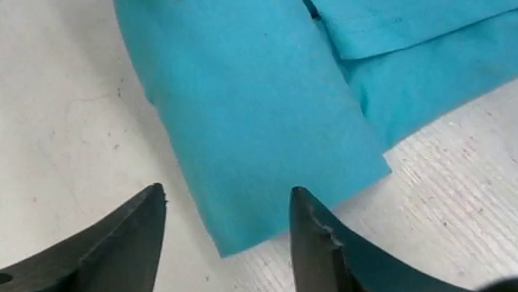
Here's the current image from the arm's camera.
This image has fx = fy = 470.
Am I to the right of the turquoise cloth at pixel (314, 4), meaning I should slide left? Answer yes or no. no
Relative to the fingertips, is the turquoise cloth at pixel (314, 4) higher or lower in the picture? higher
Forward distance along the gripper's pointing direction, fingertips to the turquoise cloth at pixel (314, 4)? 11.5 centimeters
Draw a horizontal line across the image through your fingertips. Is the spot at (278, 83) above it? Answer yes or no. yes
